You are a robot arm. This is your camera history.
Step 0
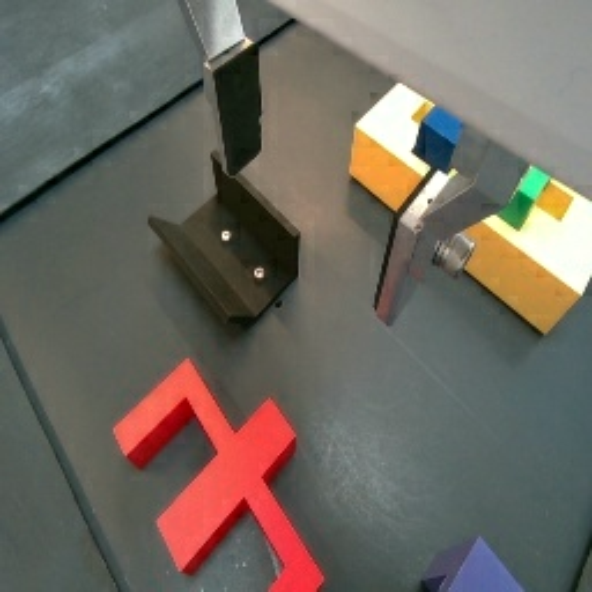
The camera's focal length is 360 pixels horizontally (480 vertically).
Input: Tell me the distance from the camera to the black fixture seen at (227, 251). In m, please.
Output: 0.366 m
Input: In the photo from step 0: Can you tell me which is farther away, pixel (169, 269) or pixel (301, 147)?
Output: pixel (301, 147)
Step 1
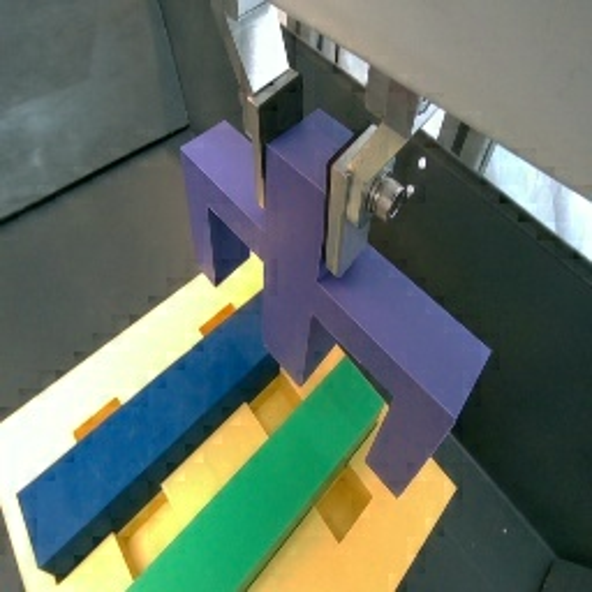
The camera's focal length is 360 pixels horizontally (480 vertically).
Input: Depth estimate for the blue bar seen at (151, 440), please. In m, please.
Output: 0.220 m
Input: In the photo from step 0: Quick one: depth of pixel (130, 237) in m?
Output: 0.382 m
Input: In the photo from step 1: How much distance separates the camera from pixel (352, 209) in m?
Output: 0.112 m
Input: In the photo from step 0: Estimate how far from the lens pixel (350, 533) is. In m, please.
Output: 0.264 m
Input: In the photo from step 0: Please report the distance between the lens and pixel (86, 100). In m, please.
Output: 0.419 m
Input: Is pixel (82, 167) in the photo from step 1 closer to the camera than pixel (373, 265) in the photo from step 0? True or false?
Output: false
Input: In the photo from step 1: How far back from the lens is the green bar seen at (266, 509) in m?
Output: 0.205 m
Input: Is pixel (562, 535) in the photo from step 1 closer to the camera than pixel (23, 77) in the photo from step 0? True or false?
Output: true
